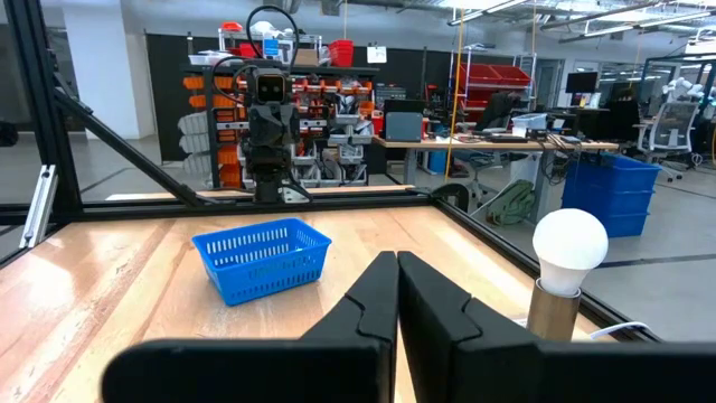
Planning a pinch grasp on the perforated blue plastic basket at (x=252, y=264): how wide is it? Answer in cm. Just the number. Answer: 14.5
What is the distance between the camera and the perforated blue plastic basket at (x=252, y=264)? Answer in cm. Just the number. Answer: 42.1
